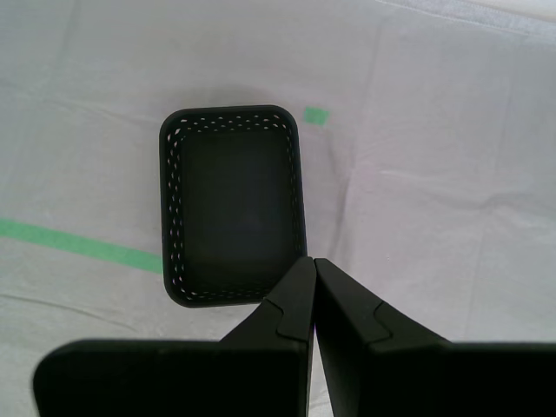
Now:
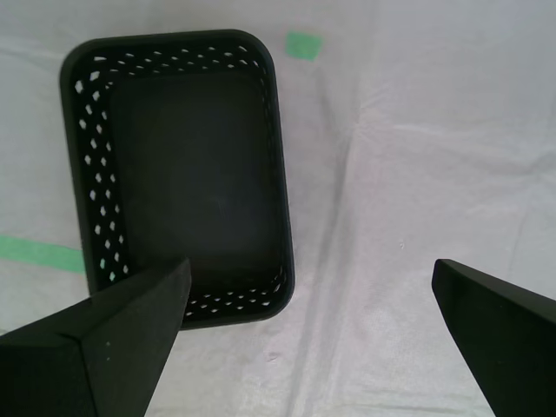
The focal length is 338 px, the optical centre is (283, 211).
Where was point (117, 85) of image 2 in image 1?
[187, 138]
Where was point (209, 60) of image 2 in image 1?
[253, 123]
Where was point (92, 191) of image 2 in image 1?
[170, 206]
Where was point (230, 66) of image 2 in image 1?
[266, 128]
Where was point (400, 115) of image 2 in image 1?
[385, 164]
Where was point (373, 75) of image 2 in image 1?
[365, 136]
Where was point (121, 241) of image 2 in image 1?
[181, 245]
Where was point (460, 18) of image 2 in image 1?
[426, 100]
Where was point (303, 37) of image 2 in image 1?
[316, 110]
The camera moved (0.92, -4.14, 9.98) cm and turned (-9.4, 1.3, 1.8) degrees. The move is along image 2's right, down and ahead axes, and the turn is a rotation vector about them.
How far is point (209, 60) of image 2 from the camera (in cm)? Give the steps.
Same point in image 1: (253, 123)
Lens distortion: small
With the camera's turn undone = (253, 123) rotated by (9.4, -1.3, -1.8) degrees = (239, 61)
Parallax in x = 239 − 209 = 30 px
Pixels from centre = 239 − 283 = -44 px
Depth = (focal length × move right − pixels from centre × move ahead) ÷ parallax = (338 × 0.92 − (-44) × 9.98) ÷ 30 = (310.96 − (-439.12)) ÷ 30 = 750.08 ÷ 30 = 25.0 cm
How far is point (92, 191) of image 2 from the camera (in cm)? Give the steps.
Same point in image 1: (170, 206)
Lens distortion: small
With the camera's turn undone = (170, 206) rotated by (9.4, -1.3, -1.8) degrees = (159, 153)
Parallax in x = 159 − 92 = 67 px
Pixels from centre = 159 − 283 = -124 px
Depth = (focal length × move right − pixels from centre × move ahead) ÷ parallax = (338 × 0.92 − (-124) × 9.98) ÷ 67 = (310.96 − (-1237.52)) ÷ 67 = 1548.48 ÷ 67 = 23.1 cm
